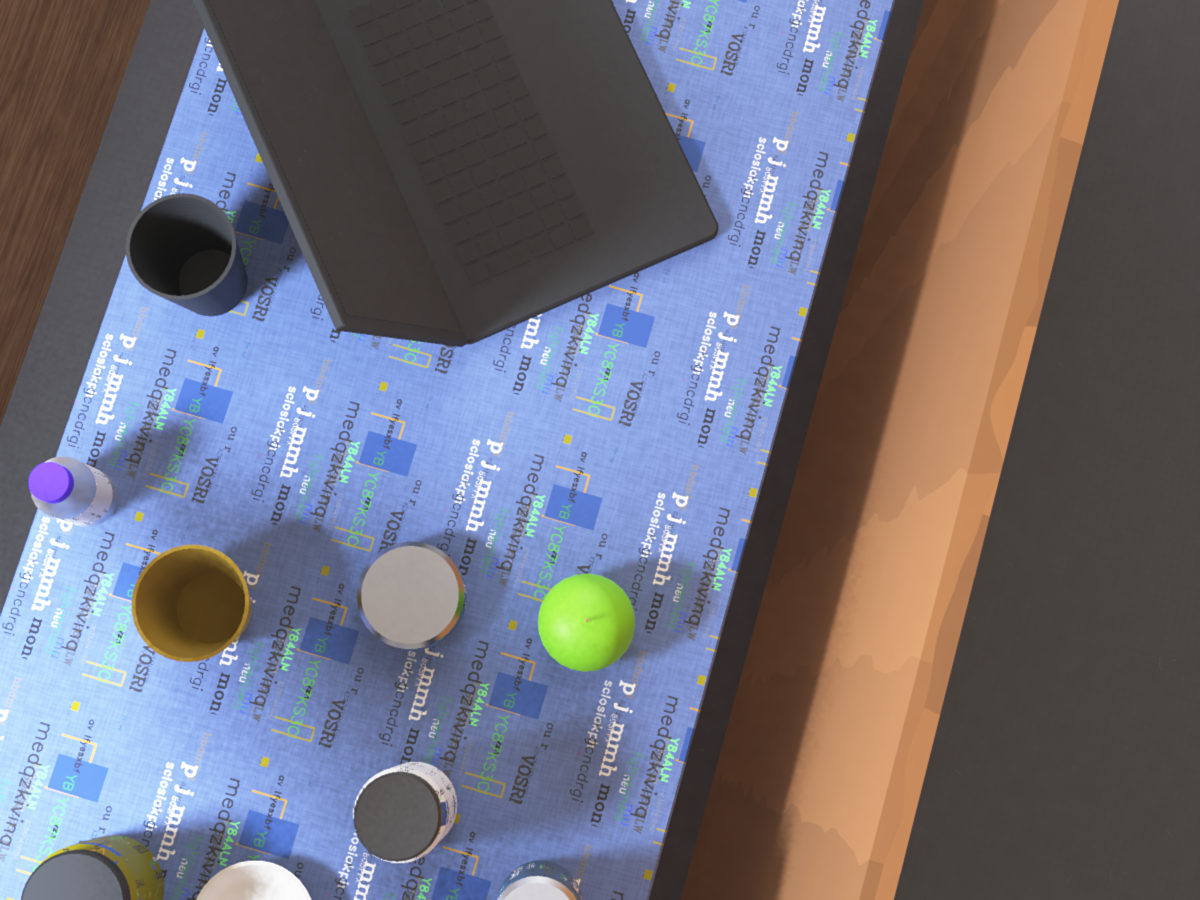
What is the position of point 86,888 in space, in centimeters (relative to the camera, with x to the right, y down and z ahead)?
(-37.2, 31.8, 115.1)

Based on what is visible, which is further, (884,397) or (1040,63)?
(884,397)

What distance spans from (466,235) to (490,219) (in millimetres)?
24

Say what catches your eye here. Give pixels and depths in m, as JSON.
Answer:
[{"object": "laptop", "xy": [458, 155], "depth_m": 1.333}, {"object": "can", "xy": [411, 596], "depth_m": 1.254}]

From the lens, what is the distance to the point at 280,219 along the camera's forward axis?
133.6 cm

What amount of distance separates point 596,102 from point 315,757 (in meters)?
0.588

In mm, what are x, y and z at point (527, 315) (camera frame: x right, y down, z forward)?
(-60, -111, 1315)

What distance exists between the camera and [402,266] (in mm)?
1254

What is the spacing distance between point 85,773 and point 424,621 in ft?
0.975

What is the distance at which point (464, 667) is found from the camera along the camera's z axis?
1.281m

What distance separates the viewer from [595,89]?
1.345 m

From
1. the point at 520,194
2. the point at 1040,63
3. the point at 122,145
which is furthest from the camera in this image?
the point at 122,145

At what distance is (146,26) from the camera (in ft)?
7.128

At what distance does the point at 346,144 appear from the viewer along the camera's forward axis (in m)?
1.265

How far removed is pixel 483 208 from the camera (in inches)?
52.27

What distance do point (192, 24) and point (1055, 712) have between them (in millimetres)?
1473

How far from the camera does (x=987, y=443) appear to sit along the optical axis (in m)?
0.999

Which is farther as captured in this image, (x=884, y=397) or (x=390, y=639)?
(x=884, y=397)
